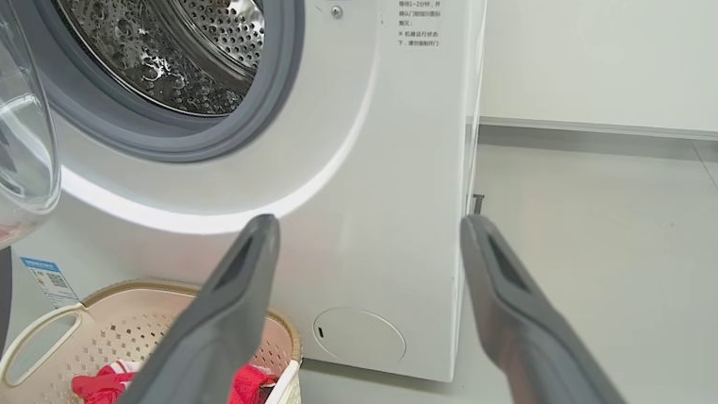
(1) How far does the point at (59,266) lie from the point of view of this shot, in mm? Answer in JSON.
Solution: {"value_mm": 603}
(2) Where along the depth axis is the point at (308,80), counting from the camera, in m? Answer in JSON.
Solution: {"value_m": 0.393}
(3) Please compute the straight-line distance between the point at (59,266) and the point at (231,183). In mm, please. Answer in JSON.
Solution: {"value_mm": 319}
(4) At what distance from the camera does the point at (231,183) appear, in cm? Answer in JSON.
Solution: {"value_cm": 47.3}
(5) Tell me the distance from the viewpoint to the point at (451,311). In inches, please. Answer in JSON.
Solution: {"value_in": 18.8}
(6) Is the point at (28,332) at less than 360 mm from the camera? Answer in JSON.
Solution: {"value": false}
